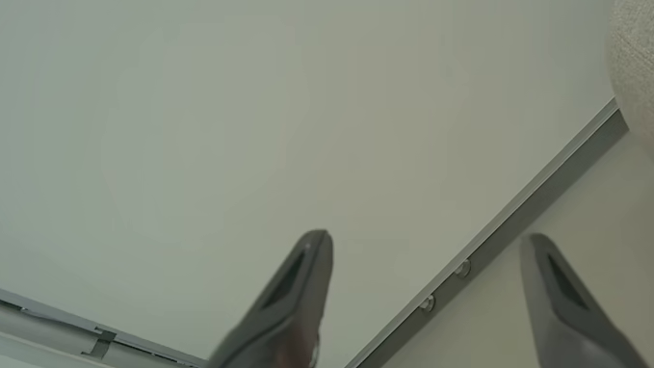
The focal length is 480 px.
| dist pixel <111, 35> to pixel <531, 1> (centimeters) | 50.5 |
| pixel <114, 323> distance from lens (centimeters) | 84.8 |
| camera-to-pixel <235, 47> distance (centimeters) | 60.7 |
| pixel <426, 346> distance from lens (centimeters) | 85.6 |
| estimated 3D distance, pixel <235, 47> to pixel <195, 39> (centimeters) | 4.6 |
| lens-to-pixel <111, 35> distance (centimeters) | 59.8 |
